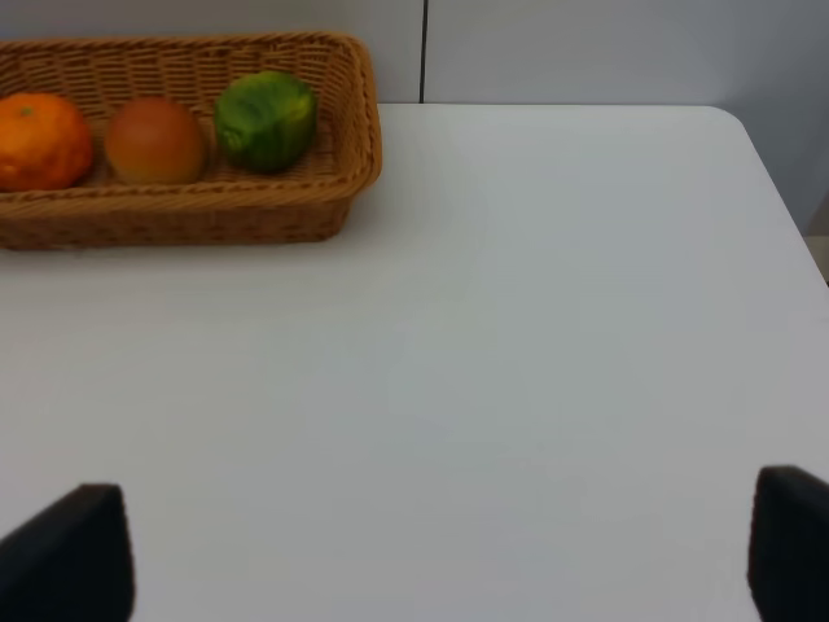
The green fruit located at (266, 110) — how wide is it in reality, in millimeters? About 66 millimeters across.
